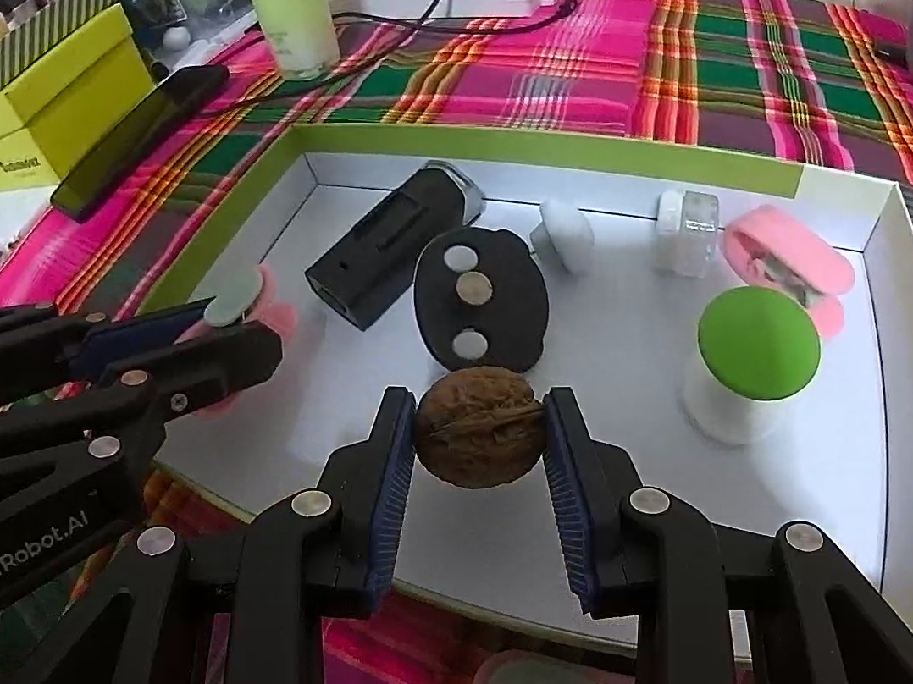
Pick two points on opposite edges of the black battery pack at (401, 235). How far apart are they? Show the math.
Physical size ≈ 6.7 cm
Edges: (330, 306), (463, 174)
Apparent size = √((463 − 330)² + (306 − 174)²) = 187 px
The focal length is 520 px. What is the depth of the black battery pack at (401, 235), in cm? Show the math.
Distance from the camera = focal length × physical size ÷ apparent size = 520 × 6.7 ÷ 187 = 18.6 cm
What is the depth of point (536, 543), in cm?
12.1
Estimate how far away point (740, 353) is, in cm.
11.4
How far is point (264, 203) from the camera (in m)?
0.204
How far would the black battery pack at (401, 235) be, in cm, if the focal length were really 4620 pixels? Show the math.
Distance from the camera = focal length × physical size ÷ apparent size = 4620 × 6.7 ÷ 187 = 165.5 cm
